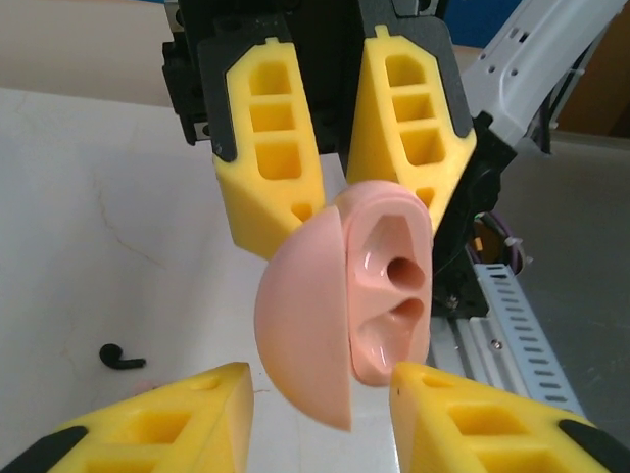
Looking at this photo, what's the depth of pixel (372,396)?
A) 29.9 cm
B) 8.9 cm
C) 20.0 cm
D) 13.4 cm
A
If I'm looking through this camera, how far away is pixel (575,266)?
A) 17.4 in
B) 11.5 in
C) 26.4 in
A
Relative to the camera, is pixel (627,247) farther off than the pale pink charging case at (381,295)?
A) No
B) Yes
B
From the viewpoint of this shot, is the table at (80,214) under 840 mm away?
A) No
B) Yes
B
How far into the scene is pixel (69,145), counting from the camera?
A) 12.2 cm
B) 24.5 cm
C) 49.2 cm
C
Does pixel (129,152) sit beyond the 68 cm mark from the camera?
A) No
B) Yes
A
